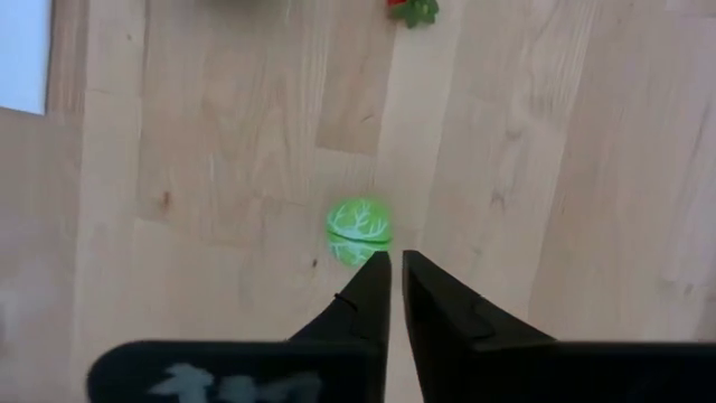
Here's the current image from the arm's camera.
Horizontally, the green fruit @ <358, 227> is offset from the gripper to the left.
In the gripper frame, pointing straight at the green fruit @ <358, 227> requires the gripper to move down.
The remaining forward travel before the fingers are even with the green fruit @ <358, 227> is 0.133 metres.
